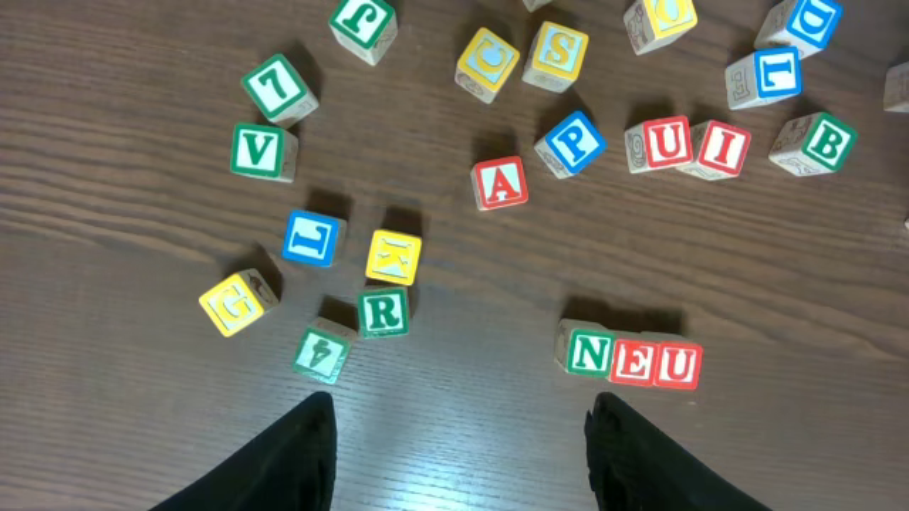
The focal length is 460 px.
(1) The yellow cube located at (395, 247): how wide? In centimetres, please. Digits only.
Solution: 3.1
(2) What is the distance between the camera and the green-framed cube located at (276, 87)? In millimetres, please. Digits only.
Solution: 276
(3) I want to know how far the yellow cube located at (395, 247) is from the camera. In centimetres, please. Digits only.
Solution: 28.7
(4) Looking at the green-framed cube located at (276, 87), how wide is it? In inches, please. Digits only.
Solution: 1.2
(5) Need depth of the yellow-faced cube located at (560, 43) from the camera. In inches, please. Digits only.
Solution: 11.2
